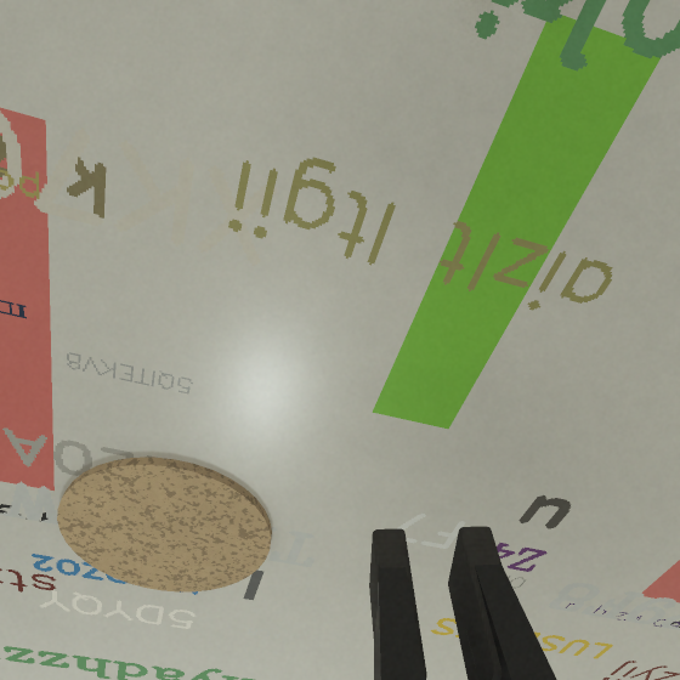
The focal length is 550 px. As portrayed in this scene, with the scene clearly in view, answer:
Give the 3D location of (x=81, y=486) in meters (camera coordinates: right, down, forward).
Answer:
(-0.106, 0.060, 0.225)

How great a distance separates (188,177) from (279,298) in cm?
4.5

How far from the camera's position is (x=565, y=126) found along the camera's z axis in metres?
0.14

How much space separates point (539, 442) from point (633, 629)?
16.7 centimetres

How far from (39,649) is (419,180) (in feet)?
1.11

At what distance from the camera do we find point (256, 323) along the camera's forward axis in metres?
0.18

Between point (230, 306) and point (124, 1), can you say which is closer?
point (124, 1)

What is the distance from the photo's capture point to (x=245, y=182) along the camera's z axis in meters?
0.15

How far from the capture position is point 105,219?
6.33 inches

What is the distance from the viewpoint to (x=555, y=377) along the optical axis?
0.639ft

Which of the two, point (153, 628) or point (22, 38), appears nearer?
point (22, 38)

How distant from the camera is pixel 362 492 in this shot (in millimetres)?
233

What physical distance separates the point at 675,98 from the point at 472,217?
0.06 metres

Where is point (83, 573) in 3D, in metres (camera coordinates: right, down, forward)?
(-0.127, 0.115, 0.270)

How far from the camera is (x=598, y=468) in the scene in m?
0.22

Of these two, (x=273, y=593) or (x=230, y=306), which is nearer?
(x=230, y=306)

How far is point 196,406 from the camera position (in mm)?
204
